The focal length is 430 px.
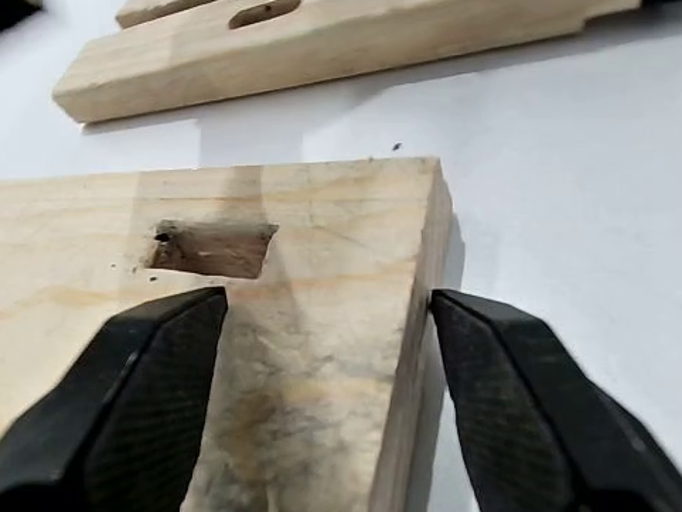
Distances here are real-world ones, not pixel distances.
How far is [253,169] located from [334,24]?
0.064 m

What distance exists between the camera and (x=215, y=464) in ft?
0.277

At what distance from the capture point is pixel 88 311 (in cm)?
11.3

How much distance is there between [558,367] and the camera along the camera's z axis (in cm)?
6.2

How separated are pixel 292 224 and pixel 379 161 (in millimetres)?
28

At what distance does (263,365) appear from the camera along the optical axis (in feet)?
0.303

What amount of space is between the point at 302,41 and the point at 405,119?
0.048 m

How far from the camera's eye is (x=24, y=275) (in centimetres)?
12.6

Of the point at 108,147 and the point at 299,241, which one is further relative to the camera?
the point at 108,147

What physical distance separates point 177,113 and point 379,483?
7.21 inches

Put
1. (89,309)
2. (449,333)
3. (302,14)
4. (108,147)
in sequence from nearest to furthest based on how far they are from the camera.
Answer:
(449,333)
(89,309)
(302,14)
(108,147)

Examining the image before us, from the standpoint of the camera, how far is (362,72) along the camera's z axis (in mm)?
162

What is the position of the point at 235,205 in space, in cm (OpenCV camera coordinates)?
(-2.9, -1.4, 11.8)

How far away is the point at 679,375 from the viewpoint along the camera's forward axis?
86 millimetres

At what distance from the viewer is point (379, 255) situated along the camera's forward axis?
9.6cm

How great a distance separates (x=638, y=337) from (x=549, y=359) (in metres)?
0.042

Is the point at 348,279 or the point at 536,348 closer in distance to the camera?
the point at 536,348

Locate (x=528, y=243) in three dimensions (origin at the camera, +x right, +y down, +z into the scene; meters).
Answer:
(0.047, -0.003, 0.111)

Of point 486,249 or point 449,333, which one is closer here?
point 449,333

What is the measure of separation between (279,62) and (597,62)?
0.105 m

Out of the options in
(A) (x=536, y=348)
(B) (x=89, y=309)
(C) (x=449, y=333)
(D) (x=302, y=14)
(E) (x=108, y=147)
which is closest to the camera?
(A) (x=536, y=348)

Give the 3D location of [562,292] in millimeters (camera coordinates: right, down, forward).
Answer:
(52, 9, 102)

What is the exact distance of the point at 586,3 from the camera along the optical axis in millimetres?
128
